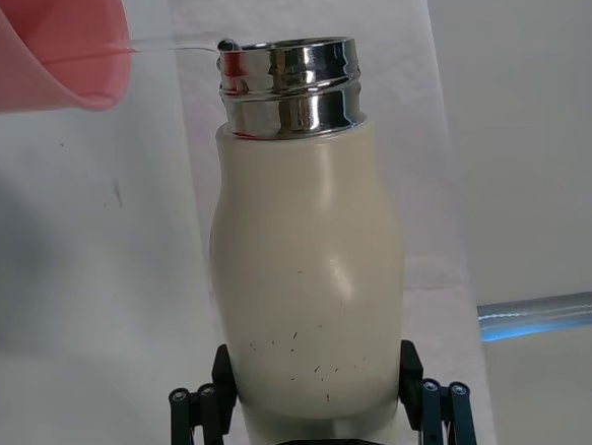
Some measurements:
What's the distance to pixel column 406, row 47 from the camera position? 48.8 centimetres
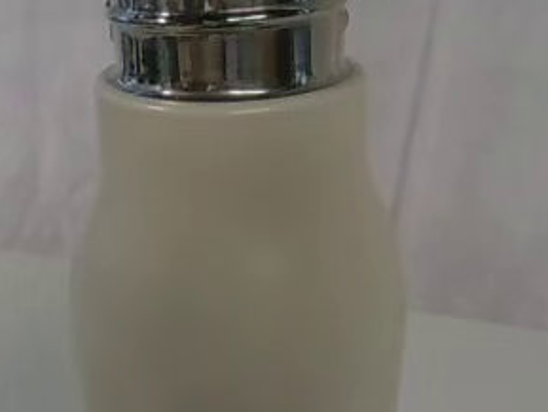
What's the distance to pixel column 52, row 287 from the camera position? 47.6 centimetres
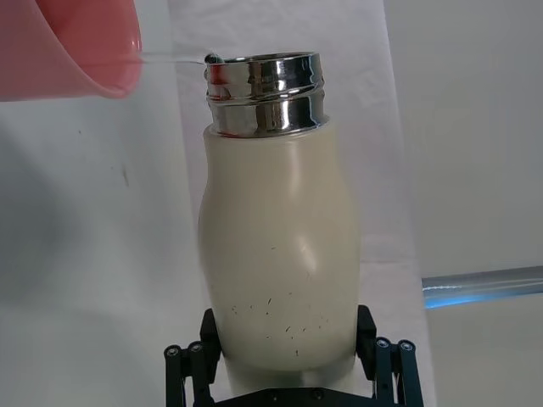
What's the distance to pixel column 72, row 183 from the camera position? 20.7 centimetres
